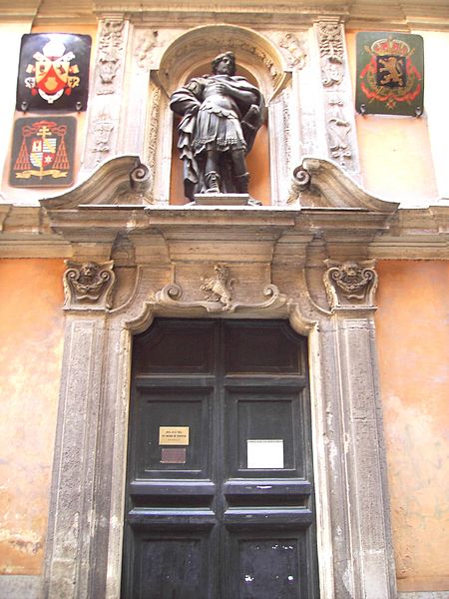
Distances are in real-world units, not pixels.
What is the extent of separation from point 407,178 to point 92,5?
3624mm

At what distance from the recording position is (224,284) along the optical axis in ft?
14.4

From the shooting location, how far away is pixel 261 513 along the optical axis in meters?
4.11

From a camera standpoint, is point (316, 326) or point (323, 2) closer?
point (316, 326)

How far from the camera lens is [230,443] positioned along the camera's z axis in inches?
169

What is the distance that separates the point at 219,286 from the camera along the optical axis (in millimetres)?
4367

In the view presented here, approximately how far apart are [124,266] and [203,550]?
7.61ft

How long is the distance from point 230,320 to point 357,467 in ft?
5.05

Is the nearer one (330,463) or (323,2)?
(330,463)

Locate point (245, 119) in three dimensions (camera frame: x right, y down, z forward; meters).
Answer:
(0.20, -1.69, 5.06)

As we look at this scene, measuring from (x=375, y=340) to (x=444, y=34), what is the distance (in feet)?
11.4

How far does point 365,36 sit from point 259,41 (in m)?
1.06

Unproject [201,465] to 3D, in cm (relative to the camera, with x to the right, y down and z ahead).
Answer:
(-18, 131, 425)

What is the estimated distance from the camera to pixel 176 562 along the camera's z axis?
4.04 m

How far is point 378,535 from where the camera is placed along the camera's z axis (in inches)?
151

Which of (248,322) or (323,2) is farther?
(323,2)

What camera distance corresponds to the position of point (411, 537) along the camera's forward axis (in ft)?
13.1

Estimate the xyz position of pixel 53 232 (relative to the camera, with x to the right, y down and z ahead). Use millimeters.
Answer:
(-1423, -560, 4480)

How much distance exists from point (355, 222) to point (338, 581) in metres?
2.69

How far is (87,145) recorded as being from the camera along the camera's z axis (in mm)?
4949

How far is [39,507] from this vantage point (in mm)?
3996
